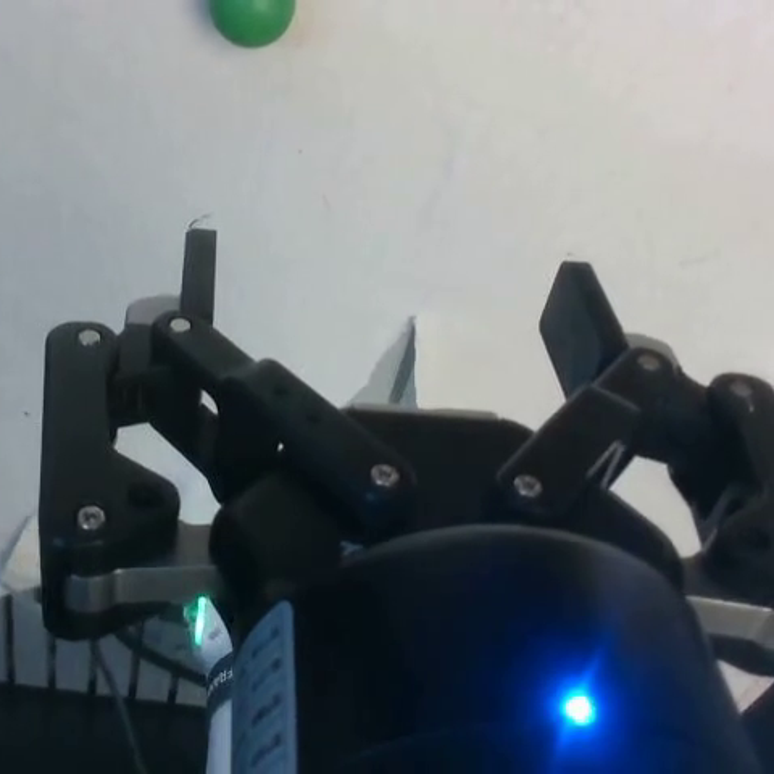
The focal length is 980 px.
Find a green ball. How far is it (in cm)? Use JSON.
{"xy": [250, 23], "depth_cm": 46.6}
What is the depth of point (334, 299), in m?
0.62
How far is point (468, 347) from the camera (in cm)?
64.1
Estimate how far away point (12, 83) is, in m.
0.53
